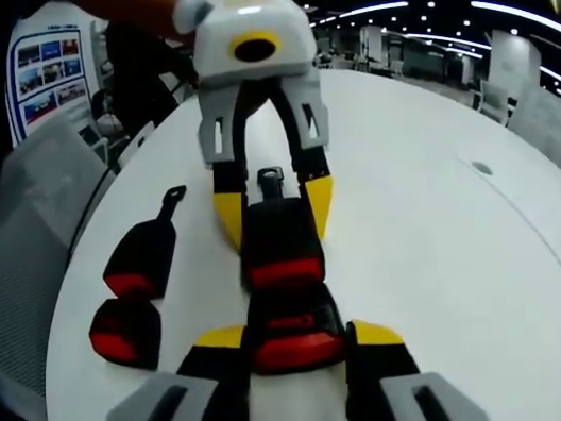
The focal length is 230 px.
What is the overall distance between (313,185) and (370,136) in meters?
0.23

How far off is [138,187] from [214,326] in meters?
0.26

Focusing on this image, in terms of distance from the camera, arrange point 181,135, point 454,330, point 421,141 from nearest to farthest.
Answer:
1. point 454,330
2. point 421,141
3. point 181,135

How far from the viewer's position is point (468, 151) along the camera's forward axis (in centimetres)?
29.1

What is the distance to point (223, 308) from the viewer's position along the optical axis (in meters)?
0.14

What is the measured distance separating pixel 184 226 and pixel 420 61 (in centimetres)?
655.6

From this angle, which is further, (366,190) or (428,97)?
(428,97)

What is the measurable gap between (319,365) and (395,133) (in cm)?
37.7

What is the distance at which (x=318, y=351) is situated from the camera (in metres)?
0.09

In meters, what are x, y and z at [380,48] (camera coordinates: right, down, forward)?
(2.470, -4.233, 4.210)

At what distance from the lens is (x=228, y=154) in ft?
0.49

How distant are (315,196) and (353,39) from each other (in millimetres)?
6653

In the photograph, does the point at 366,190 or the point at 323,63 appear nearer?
the point at 366,190

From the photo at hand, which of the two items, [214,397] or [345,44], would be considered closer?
[214,397]

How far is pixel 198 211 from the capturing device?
221 mm

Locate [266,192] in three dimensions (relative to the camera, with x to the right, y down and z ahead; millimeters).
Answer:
(-14, -17, 218)

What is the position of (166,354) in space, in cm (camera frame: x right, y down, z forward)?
(-7.6, 9.1, 11.0)

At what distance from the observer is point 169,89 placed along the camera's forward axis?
0.89 m

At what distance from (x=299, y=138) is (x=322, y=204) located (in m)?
0.05

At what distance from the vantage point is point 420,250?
0.15m

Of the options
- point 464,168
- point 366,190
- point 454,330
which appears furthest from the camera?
point 464,168

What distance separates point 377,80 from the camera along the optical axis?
968mm

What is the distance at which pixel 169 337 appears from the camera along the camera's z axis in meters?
0.12
